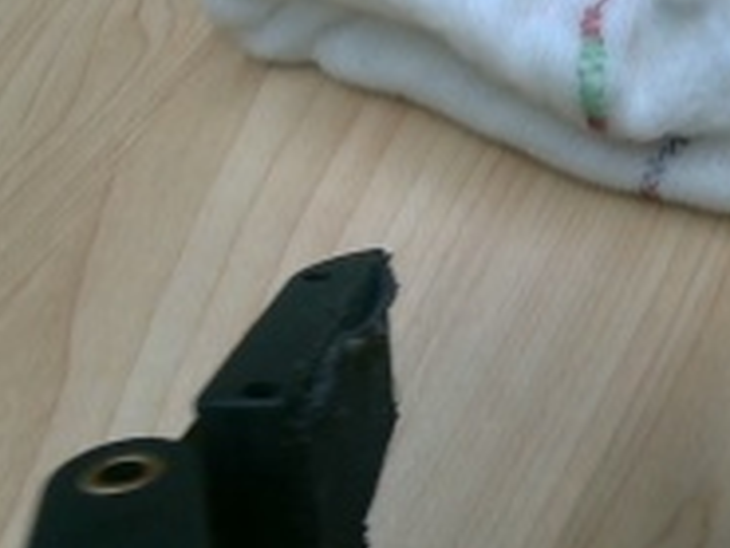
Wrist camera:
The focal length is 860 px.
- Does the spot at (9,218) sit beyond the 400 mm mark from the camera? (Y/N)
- N
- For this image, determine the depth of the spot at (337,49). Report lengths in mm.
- Approx. 186 mm
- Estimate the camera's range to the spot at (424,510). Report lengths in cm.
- Approx. 13.8 cm
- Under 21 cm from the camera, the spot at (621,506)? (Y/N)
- Y
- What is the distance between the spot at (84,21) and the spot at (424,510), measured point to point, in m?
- Approx. 0.147 m
